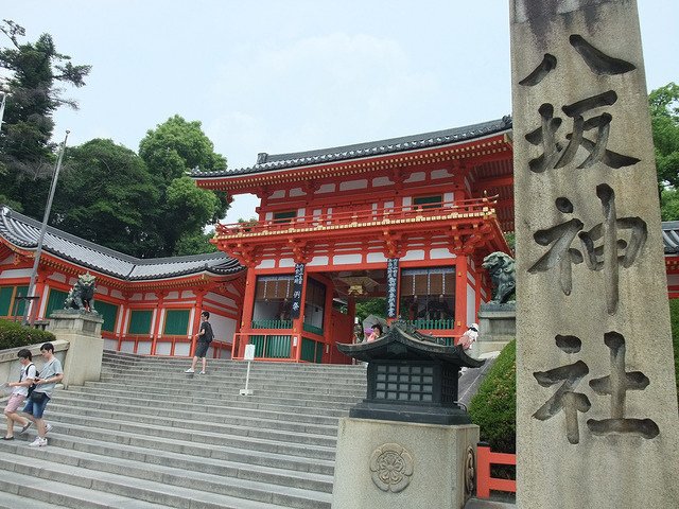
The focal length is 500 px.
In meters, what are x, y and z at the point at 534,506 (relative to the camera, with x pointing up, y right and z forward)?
(-1.61, 1.24, 3.20)

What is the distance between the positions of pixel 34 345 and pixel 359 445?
33.5 feet

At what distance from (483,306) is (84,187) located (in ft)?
99.8

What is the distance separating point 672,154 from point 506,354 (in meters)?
19.6

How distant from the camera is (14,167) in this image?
28.7 metres

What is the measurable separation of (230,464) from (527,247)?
5154 millimetres

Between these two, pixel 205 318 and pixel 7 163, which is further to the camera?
pixel 7 163

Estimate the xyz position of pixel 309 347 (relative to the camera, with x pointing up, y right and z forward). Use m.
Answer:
(-3.34, -1.09, 17.97)

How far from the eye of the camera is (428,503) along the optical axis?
4.18 m

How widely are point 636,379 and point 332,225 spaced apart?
14544mm

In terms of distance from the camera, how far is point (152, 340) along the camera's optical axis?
21.2m

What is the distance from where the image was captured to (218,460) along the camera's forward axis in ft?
23.3

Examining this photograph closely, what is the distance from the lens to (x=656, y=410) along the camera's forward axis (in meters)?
3.07

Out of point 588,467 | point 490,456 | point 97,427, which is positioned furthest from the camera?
point 97,427

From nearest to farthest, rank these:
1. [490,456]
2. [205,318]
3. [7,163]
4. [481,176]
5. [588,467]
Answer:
[588,467], [490,456], [205,318], [481,176], [7,163]

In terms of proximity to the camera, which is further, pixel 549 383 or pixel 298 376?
pixel 298 376

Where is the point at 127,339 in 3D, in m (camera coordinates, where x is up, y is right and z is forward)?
(-3.71, -9.20, 21.72)

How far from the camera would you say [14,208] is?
90.3 ft

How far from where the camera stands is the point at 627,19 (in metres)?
3.72

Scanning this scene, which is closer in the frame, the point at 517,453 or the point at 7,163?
the point at 517,453

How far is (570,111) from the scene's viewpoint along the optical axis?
12.4 feet

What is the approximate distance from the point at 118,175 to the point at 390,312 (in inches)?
960

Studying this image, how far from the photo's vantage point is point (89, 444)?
764cm
